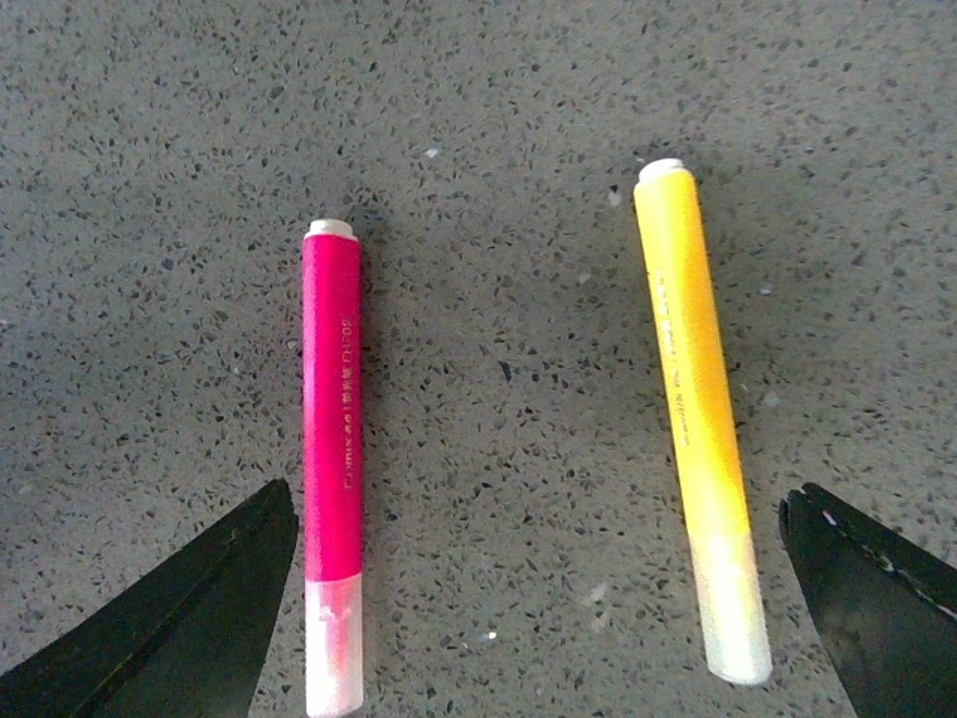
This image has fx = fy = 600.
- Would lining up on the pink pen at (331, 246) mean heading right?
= no
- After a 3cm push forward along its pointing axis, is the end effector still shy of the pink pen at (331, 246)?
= yes
